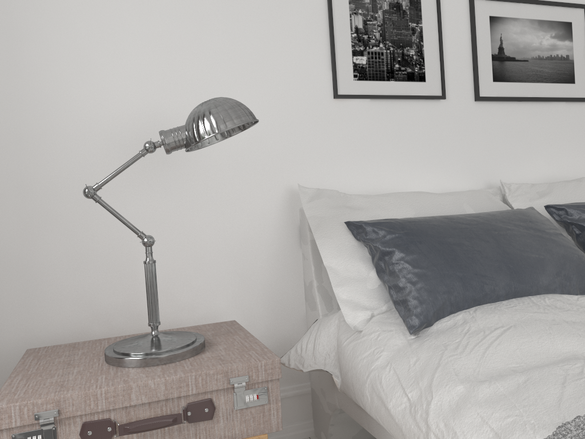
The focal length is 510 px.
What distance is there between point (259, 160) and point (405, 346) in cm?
94

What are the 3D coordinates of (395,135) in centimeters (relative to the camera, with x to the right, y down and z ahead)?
(44, -37, 220)

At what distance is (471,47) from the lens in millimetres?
2330

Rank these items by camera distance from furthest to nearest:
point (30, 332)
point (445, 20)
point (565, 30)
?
1. point (565, 30)
2. point (445, 20)
3. point (30, 332)

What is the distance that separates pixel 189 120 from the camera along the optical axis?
1384mm

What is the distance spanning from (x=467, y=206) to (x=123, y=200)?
130 cm

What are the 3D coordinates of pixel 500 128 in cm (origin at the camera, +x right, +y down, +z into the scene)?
(98, -43, 238)

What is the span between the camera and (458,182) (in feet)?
7.57

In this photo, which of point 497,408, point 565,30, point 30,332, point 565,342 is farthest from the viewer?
point 565,30

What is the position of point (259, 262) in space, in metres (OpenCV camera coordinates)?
(-0.13, 0.17, 2.00)

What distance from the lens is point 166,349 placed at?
1310 millimetres

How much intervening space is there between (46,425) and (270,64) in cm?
147

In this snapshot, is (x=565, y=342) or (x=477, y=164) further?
(x=477, y=164)

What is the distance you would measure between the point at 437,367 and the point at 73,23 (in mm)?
1625

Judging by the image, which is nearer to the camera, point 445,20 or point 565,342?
point 565,342

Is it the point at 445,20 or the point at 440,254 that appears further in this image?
the point at 445,20

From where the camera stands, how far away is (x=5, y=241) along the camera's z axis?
1.70 metres

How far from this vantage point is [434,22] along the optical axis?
7.40ft

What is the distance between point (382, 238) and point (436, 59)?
1.04 m

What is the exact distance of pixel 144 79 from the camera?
185 cm

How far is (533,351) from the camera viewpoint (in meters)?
1.25

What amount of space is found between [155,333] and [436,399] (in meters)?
0.75

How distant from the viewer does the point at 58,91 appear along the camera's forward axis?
69.1 inches
